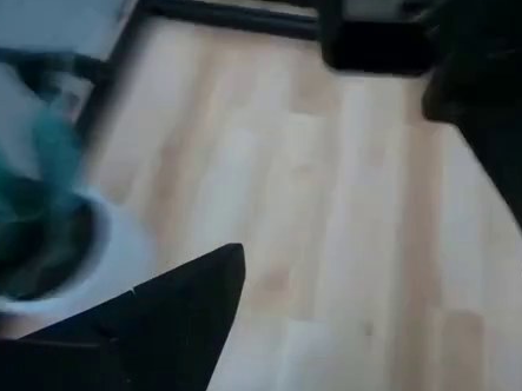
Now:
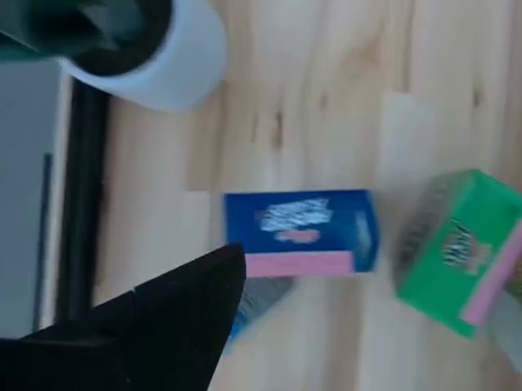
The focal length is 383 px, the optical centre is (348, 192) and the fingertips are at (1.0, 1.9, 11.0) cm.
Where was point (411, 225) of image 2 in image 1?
out of view
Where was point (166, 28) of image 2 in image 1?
[85, 254]
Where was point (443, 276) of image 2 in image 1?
out of view
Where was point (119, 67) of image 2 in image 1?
[38, 290]
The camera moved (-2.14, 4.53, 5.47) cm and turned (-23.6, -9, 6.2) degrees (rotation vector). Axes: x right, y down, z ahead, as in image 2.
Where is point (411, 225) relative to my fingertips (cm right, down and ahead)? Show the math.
Match in image 1: out of view, so can't triangulate
Depth ≈ 28.9 cm
Right of the camera = (x − centre x) × depth ÷ focal length = (411 − 348) × 28.9 ÷ 383 = 4.8 cm
Down from the camera = (y − centre y) × depth ÷ focal length = (225 − 192) × 28.9 ÷ 383 = 2.5 cm
Offset = (right, down, depth) − fingertips = (4.8, 2.5, 28.9) − (1.0, 1.9, 11.0) = (3.8, 0.6, 17.9) cm
Between the fingers? no
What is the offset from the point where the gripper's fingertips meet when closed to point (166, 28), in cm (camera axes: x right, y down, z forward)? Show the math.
Match in image 1: (85, 254)
Lens distortion: small
With the camera's turn undone = (85, 254) rotated by (23.6, 9, -6.2) degrees = (164, 118)
Parallax in y = 118 − 28 = 90 px
Pixels from centre = 118 − 192 = -74 px
Depth = (focal length × move down − pixels from centre × move ahead) ÷ parallax = (383 × 4.53 − (-74) × 5.47) ÷ 90 = (1734.99 − (-404.78)) ÷ 90 = 2139.77 ÷ 90 = 23.8 cm
Right of the camera = (x − centre x) × depth ÷ focal length = (166 − 348) × 23.8 ÷ 383 = -11.3 cm
Down from the camera = (y − centre y) × depth ÷ focal length = (28 − 192) × 23.8 ÷ 383 = -10.2 cm
Offset = (right, down, depth) − fingertips = (-11.3, -10.2, 23.8) − (1.0, 1.9, 11.0) = (-12.3, -12.1, 12.8) cm
Between the fingers? no
